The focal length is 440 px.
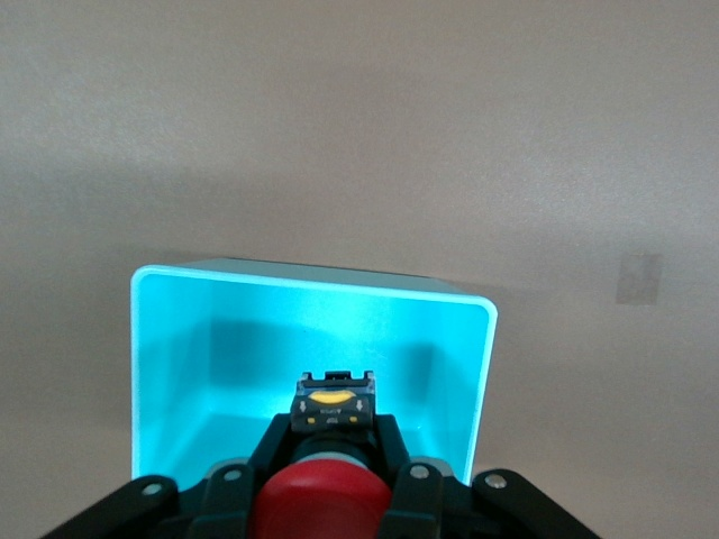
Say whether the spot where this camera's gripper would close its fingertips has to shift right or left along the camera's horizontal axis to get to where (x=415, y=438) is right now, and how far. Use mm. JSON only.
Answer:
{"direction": "right", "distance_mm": 41}

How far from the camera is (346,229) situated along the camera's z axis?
243mm

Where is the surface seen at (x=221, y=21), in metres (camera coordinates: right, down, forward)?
(-0.072, -0.129, 0.220)

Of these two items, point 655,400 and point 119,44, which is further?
point 655,400

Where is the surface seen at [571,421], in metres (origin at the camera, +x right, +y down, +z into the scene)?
(0.130, 0.092, 0.269)

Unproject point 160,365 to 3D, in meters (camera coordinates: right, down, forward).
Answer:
(-0.095, 0.043, 0.203)

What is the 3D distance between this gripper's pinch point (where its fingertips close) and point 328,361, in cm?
9.5

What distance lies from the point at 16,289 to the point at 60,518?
151 millimetres

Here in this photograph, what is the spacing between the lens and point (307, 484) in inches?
3.89

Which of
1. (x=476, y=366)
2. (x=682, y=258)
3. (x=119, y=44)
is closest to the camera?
(x=476, y=366)

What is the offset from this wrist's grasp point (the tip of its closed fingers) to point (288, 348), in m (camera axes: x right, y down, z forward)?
(-0.034, -0.019, 0.092)

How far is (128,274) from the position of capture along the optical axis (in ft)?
0.811

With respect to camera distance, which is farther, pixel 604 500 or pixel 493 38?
pixel 604 500

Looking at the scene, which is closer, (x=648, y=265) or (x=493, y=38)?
(x=493, y=38)

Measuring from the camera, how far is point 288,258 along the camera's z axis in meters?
0.247

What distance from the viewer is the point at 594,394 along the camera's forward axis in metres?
0.266

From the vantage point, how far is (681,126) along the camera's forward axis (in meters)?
0.235

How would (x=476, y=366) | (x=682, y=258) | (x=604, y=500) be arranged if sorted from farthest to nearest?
(x=604, y=500) → (x=682, y=258) → (x=476, y=366)

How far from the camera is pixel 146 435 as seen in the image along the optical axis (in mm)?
194

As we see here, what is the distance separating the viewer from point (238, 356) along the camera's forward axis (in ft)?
0.844

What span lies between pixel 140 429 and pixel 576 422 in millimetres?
245

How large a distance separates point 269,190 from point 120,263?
3.74 inches

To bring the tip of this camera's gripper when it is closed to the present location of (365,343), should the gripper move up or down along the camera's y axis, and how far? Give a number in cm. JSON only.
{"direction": "up", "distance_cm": 2.2}

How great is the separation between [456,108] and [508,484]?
0.191 meters

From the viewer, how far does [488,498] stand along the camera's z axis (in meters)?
0.094

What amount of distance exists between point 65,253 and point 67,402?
0.302 ft

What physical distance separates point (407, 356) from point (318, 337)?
0.053 meters
